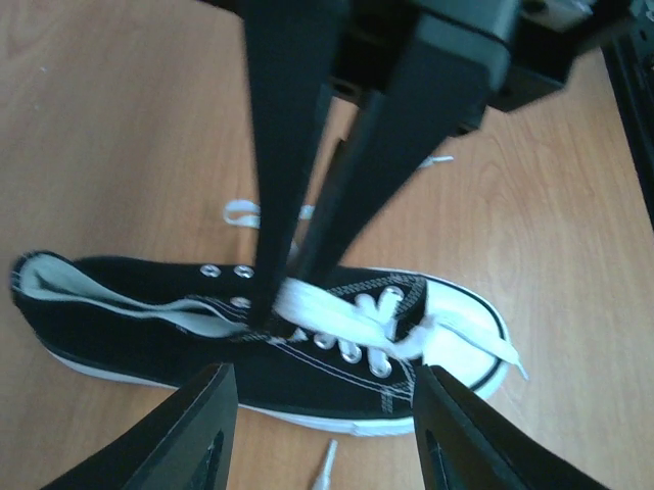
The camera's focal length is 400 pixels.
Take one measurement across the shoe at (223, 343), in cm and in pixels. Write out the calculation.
Physical span: about 25.1 cm
Endpoints: (35, 333), (518, 360)
Span in pixels = sqrt((518 - 35)^2 + (360 - 333)^2) = 484 px
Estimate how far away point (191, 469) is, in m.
0.08
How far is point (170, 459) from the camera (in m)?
0.07
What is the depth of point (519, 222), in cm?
30.0
